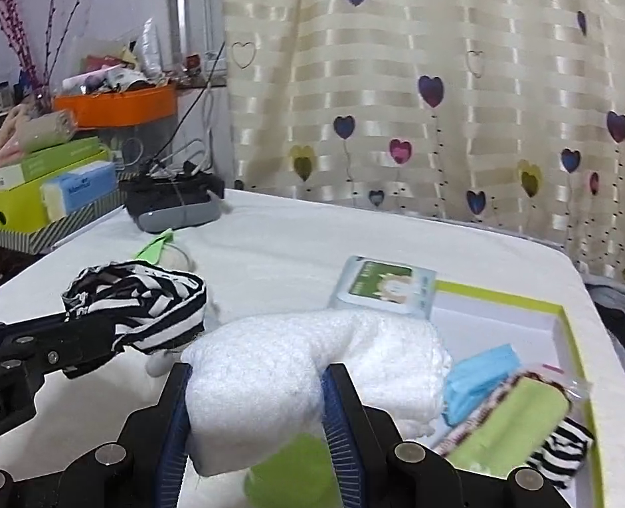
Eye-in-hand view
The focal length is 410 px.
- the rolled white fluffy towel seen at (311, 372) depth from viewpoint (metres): 0.110
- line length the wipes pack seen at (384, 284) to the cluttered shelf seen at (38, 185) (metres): 0.604
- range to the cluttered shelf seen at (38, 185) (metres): 0.589
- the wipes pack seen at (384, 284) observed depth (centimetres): 34.2
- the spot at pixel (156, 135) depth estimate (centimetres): 92.0
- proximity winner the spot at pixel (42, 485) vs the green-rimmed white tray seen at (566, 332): spot at pixel (42, 485)
